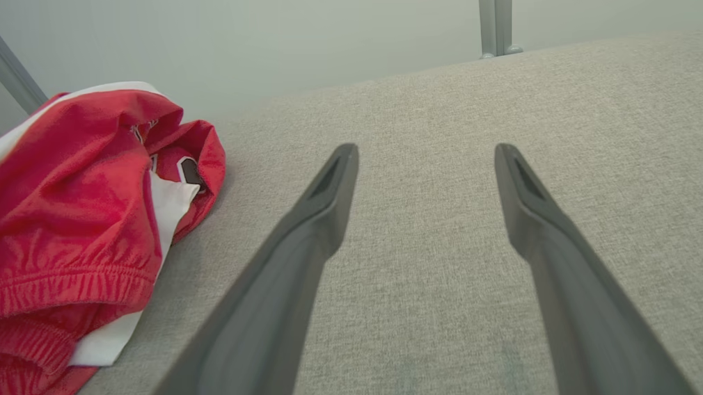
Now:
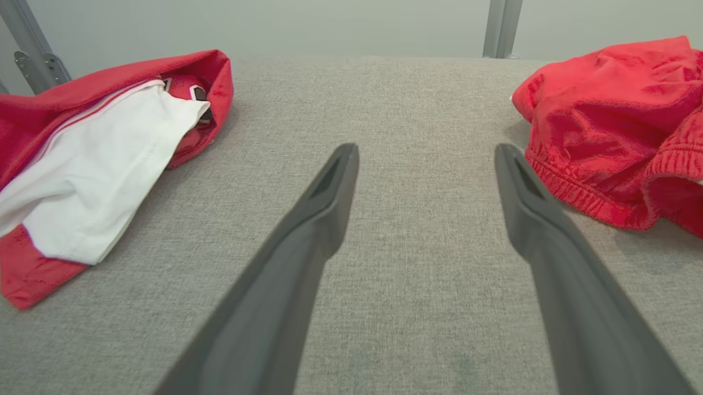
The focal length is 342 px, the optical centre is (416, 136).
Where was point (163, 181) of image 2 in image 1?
[165, 258]
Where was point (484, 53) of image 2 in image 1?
[483, 53]
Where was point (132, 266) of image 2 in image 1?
[140, 356]
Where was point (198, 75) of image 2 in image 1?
[185, 145]
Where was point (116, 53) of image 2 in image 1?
hidden
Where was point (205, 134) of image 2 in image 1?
[202, 205]
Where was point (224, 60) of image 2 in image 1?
[208, 128]
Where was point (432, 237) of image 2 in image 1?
[433, 279]
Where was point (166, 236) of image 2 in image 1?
[169, 318]
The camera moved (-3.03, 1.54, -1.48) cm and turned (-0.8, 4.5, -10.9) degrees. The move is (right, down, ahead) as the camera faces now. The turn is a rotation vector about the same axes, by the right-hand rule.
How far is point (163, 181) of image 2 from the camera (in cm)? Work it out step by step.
In image 1: (165, 258)
Lens distortion: too large to triangulate
Estimated depth ≈ 23.7 cm
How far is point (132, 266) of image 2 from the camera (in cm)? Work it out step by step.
In image 1: (140, 356)
Lens distortion: too large to triangulate
Estimated depth ≈ 18.6 cm
